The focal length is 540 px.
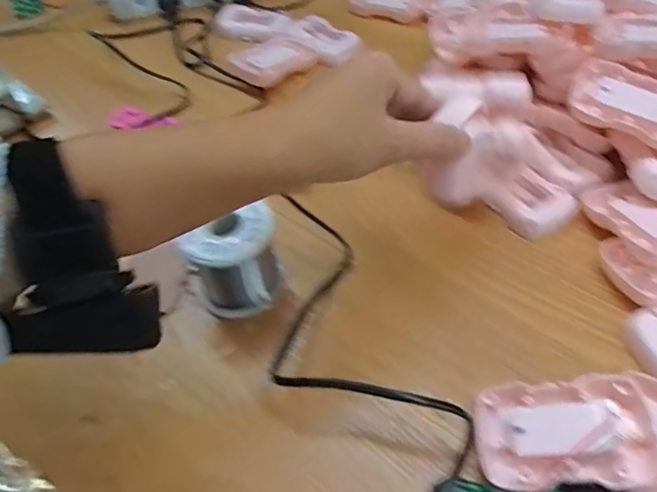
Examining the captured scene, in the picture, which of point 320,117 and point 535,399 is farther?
point 535,399

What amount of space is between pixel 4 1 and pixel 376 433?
0.746 metres

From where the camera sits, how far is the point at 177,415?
34.4 cm

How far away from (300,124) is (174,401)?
19.7 centimetres

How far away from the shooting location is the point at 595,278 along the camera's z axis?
1.219 feet

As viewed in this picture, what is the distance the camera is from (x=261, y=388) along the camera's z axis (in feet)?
1.159

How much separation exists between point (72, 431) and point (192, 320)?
9.3 cm

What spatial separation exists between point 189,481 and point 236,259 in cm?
12.4

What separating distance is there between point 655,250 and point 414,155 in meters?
0.192

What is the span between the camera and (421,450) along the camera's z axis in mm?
323

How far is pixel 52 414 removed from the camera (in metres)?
0.350

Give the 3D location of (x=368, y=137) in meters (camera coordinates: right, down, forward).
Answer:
(0.020, -0.054, 0.261)

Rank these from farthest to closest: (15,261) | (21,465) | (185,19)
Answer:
1. (185,19)
2. (21,465)
3. (15,261)

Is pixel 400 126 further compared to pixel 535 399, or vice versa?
pixel 535 399

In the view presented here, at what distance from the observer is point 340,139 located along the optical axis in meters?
0.256

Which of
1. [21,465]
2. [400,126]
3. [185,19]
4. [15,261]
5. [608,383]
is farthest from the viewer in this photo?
[185,19]

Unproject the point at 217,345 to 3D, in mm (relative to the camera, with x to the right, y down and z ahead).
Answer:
(-73, 64, 373)

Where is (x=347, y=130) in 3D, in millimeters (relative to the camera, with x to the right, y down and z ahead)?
(9, -57, 257)

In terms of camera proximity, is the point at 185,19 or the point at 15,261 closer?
the point at 15,261

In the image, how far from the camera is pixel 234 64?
0.563m

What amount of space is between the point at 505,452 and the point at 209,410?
0.175 meters

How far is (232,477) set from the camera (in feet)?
1.059

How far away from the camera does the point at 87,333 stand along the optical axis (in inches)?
10.47
